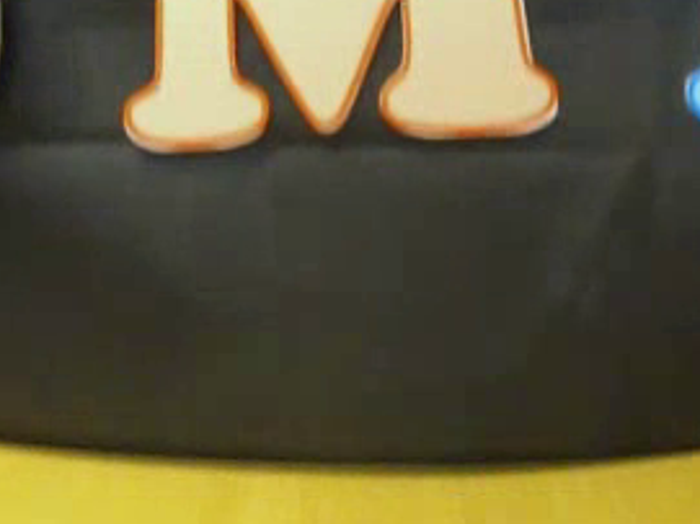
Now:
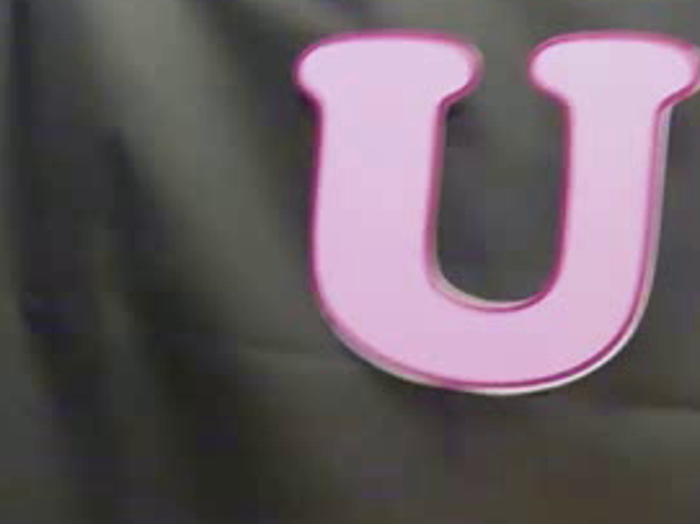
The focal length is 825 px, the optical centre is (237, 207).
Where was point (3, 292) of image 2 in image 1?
out of view
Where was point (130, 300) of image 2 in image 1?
out of view
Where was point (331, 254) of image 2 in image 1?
out of view
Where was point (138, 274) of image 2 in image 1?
out of view
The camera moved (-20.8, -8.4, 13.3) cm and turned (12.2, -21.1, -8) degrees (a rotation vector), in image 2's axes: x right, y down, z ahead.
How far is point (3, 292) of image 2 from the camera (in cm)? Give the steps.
Same point in image 1: out of view, so can't triangulate
Estimated depth: about 78.1 cm
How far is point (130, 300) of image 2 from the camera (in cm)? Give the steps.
Same point in image 1: out of view, so can't triangulate
Estimated depth: about 73.9 cm
